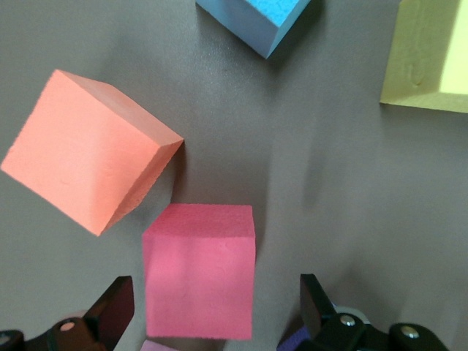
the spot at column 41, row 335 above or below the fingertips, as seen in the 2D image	below
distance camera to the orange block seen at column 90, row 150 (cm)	14
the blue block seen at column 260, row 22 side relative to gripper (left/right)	right
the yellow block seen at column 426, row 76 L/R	right
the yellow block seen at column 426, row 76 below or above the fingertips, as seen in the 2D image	above
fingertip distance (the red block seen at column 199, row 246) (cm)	3
